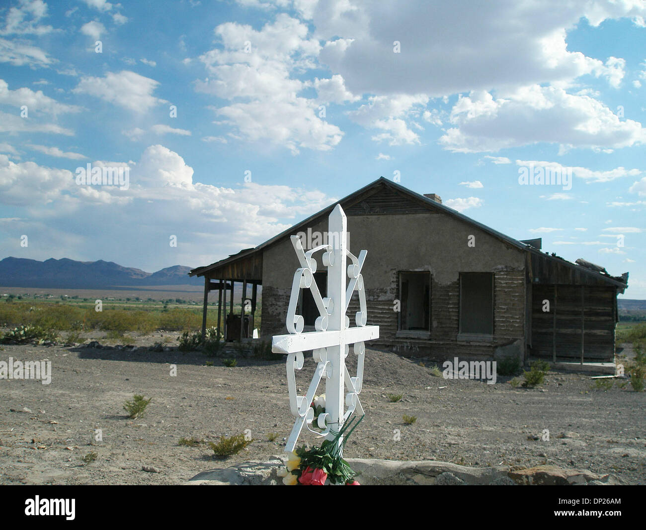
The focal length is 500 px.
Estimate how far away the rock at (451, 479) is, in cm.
371.9
